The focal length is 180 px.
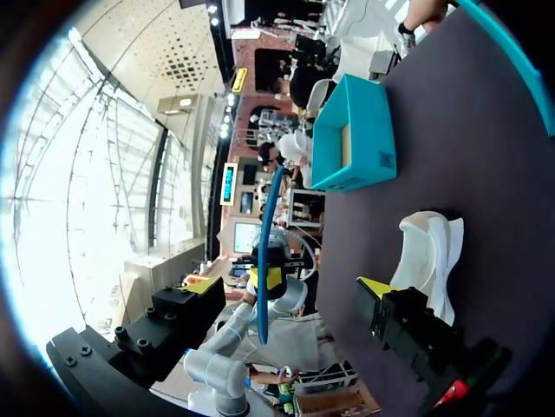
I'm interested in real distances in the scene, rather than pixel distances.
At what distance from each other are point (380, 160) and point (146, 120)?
7252 mm

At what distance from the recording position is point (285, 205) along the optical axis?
2785mm

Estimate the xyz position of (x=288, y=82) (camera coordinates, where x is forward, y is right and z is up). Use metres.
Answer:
(1.429, -0.017, 1.263)

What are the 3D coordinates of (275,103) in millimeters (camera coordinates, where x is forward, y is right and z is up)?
(5907, -549, 4074)

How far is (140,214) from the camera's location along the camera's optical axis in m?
4.554

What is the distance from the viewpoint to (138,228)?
444.9cm

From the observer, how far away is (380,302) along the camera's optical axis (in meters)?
0.075

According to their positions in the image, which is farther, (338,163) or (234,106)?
(234,106)

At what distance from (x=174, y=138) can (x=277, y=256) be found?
24.191 feet

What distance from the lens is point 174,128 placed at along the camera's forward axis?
5.386m

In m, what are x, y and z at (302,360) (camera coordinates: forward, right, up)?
(0.777, 0.068, -0.822)

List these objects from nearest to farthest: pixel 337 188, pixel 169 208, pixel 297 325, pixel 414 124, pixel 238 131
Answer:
pixel 414 124 → pixel 337 188 → pixel 297 325 → pixel 169 208 → pixel 238 131

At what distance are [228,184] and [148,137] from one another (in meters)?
3.780

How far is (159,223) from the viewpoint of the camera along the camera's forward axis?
214.44 inches

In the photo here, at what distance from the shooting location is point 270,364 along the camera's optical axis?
0.762 metres

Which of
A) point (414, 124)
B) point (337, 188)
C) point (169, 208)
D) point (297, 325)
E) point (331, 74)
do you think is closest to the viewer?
point (414, 124)

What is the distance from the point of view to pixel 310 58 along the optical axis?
2716mm

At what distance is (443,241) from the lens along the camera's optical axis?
0.197 metres

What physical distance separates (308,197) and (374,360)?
2526mm

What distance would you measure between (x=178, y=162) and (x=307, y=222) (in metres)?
5.806

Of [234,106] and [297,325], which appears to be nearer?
[297,325]

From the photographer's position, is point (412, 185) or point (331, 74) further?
point (331, 74)

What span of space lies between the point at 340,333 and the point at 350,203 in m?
0.535
